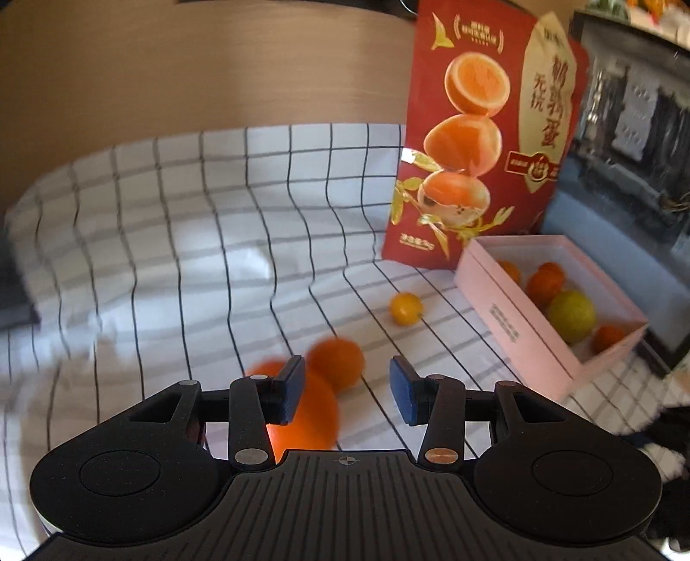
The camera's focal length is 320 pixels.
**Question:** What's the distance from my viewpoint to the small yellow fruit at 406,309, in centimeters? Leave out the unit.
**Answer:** 31.5

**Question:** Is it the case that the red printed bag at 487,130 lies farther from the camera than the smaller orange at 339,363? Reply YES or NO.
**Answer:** YES.

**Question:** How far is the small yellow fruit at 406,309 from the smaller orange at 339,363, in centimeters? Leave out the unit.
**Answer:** 10.5

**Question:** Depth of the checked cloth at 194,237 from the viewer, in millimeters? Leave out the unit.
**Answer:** 278

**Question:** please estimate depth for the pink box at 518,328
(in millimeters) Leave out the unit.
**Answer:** 290

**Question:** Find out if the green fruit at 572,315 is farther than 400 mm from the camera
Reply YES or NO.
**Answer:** NO.

